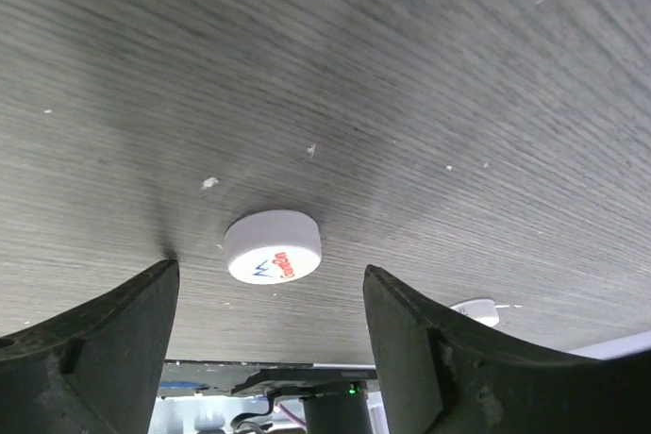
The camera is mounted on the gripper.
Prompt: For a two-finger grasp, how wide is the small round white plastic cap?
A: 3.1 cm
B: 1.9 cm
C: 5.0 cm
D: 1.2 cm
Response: A: 3.1 cm

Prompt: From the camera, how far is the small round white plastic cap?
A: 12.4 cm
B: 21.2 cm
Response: A: 12.4 cm

